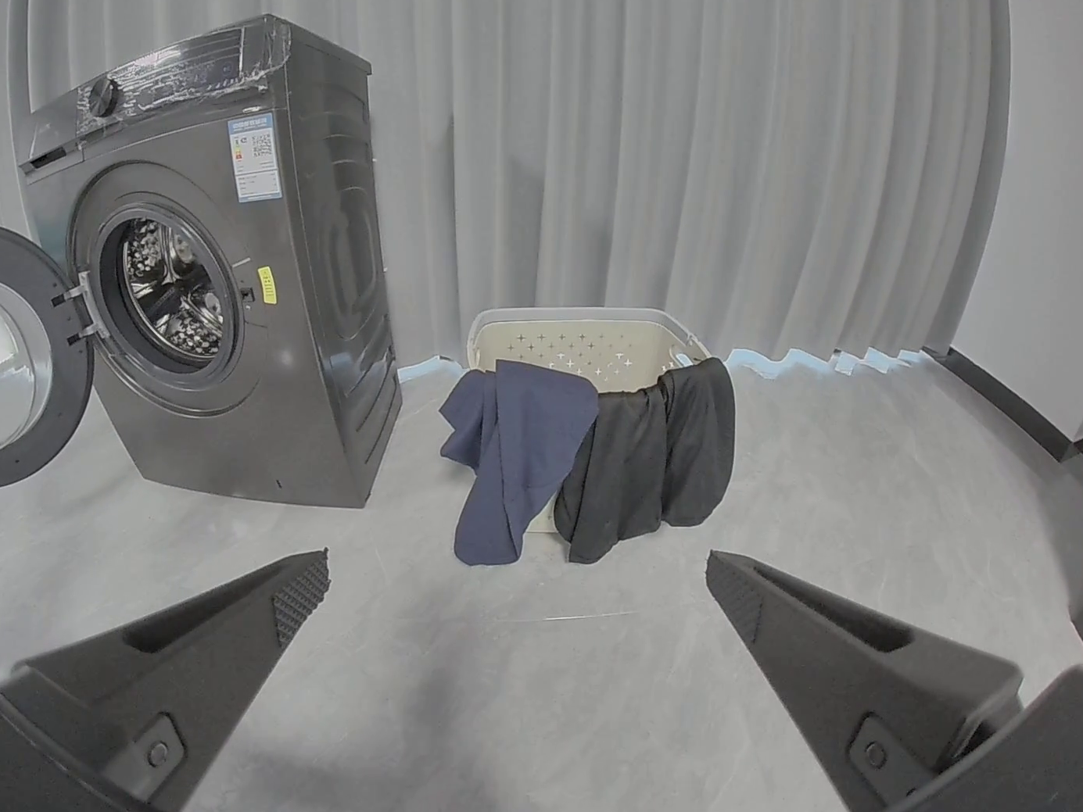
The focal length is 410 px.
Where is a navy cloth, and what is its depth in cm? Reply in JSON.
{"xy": [518, 421], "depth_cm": 54.3}
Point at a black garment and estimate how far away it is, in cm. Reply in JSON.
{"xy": [654, 459], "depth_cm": 57.7}
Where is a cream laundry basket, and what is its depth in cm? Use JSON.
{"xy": [612, 346], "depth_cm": 80.8}
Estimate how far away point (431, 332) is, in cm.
124.4
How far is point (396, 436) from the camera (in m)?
0.989
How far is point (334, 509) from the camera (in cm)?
77.1
